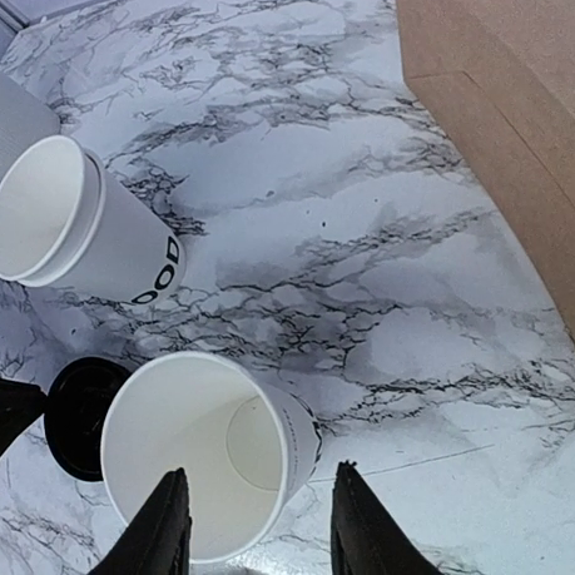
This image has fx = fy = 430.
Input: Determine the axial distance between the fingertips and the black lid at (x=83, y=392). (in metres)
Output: 0.166 m
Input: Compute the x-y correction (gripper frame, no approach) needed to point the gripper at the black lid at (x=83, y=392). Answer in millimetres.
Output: Left by 128 mm, then down by 123 mm
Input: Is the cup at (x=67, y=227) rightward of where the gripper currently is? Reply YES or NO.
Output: NO
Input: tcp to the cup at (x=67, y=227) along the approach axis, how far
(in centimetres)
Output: 12.7 cm
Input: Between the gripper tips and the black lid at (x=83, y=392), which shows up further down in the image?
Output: The gripper tips
